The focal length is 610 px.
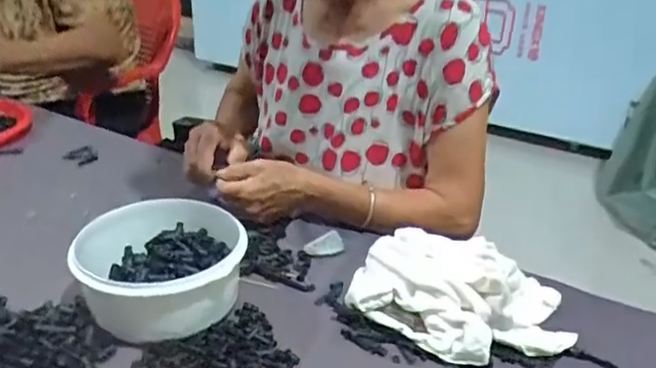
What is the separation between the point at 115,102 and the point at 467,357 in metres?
1.053

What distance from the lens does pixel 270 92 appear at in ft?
2.823

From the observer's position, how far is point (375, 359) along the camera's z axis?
575 mm

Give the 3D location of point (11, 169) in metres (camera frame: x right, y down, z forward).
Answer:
(-0.462, -0.021, 0.891)

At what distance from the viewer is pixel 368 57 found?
74.0 cm

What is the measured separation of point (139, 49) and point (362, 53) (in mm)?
845

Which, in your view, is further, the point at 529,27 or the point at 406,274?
the point at 529,27

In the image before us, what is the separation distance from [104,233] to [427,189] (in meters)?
0.384

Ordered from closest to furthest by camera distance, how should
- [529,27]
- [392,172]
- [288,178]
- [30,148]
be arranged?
[288,178] < [392,172] < [30,148] < [529,27]

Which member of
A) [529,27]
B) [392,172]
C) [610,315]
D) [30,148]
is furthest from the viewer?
[529,27]

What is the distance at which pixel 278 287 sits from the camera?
0.663m

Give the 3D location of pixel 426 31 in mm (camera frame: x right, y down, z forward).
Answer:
(120, -186, 741)

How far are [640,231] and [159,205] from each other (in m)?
1.543

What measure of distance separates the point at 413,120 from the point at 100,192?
41.6 cm

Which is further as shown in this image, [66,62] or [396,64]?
[66,62]

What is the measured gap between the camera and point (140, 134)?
4.613ft

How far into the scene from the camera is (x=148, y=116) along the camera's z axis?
4.517 feet

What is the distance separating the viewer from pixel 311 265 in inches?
27.39

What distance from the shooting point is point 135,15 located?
1.392 metres

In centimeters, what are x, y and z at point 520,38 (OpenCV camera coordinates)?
(68.4, -51.5, 216.5)

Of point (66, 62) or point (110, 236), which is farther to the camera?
point (66, 62)

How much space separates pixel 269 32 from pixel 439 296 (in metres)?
0.464

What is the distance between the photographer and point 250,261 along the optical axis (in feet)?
2.279
